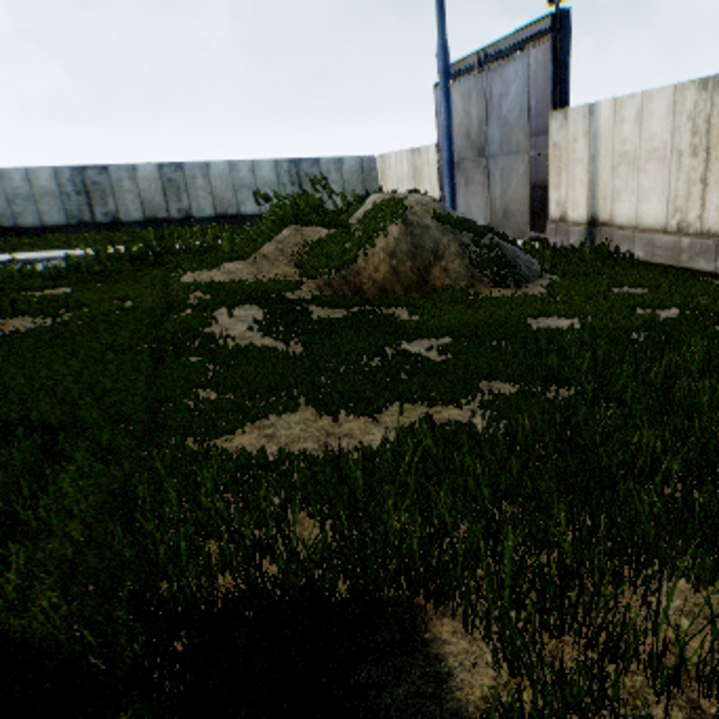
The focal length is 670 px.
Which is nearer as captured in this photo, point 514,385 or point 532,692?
point 532,692

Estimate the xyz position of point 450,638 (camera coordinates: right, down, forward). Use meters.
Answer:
(0.46, 1.43, 3.25)

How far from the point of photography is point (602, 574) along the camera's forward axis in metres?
3.19

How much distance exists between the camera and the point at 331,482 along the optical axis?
515 cm

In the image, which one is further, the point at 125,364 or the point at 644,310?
the point at 644,310

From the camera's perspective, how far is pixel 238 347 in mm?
8963

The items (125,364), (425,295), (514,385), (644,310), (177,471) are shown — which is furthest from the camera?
(425,295)

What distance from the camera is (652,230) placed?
15.4m

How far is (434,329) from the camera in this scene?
10113 millimetres

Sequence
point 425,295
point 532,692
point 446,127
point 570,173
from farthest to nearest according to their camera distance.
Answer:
point 570,173 → point 446,127 → point 425,295 → point 532,692

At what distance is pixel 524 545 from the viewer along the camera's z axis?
3948mm

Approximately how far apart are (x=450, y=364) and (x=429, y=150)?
83.1 feet

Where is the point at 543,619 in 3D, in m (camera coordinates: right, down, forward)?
(0.90, 1.28, 3.07)

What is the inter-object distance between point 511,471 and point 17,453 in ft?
13.9

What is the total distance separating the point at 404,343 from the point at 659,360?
3.61 metres

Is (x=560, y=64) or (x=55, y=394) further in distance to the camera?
(x=560, y=64)

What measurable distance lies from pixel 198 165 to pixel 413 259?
2986 centimetres

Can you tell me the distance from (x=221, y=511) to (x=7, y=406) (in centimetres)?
414

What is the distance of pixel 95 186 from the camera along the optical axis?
4010cm

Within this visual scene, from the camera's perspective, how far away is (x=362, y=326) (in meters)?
10.2

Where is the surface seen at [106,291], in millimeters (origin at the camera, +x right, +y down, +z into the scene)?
(-4390, -1096, 13369)

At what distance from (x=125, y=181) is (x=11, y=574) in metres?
39.1

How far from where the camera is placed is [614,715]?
7.84 ft
